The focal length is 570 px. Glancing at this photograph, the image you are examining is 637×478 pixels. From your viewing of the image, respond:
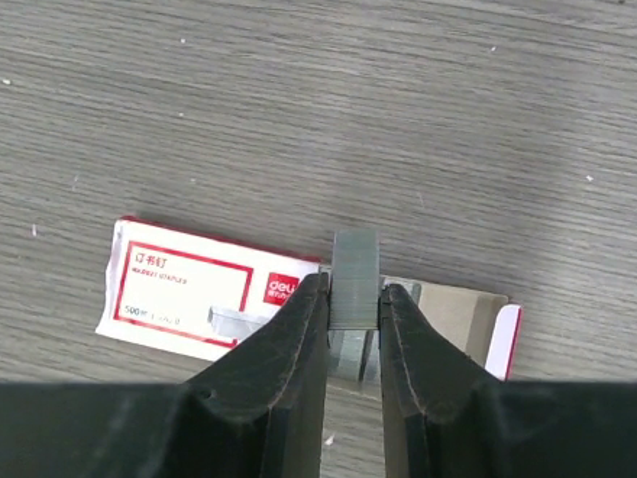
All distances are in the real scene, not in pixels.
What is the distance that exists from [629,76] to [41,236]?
209mm

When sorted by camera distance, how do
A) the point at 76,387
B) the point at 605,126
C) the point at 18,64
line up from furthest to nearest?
the point at 18,64
the point at 605,126
the point at 76,387

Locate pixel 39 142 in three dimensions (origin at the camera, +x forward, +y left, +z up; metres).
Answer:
(0.208, 0.099, 0.034)

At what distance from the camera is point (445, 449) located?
4.6 cm

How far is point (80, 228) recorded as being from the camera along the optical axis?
206 millimetres

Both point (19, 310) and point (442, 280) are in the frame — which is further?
point (19, 310)

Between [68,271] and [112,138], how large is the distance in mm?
49

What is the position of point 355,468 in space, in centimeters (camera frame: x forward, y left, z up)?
(19.1, -1.3, -7.7)

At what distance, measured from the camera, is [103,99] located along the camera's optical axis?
0.204 meters

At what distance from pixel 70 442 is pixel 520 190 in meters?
0.171

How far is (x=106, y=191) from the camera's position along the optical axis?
0.204 meters

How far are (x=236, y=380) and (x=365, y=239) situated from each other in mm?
74

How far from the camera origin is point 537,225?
0.181 meters

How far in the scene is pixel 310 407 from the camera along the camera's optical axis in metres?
0.090

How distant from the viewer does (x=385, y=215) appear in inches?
7.43

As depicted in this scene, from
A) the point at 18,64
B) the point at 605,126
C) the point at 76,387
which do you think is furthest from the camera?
the point at 18,64

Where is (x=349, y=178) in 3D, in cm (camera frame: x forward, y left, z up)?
(19.1, -1.1, 2.0)

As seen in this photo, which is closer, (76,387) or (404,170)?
(76,387)

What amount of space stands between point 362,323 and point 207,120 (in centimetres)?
9.9

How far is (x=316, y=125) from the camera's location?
0.631ft

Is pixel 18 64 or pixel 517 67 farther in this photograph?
pixel 18 64

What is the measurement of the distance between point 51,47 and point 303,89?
0.304ft

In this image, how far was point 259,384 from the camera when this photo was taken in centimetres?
8.2
